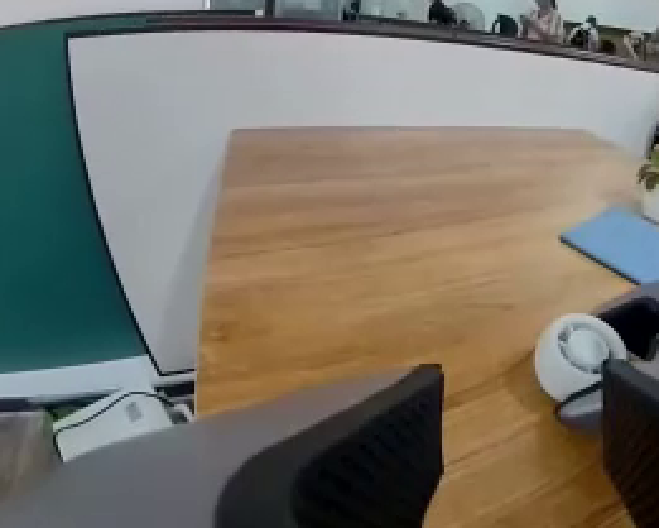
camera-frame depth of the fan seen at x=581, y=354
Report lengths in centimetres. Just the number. 24.5
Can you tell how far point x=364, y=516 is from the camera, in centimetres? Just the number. 9.3
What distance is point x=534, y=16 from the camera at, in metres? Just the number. 2.526
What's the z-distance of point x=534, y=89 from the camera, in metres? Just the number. 0.877
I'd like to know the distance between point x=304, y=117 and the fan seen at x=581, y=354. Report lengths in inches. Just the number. 30.5
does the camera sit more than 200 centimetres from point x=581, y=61 No
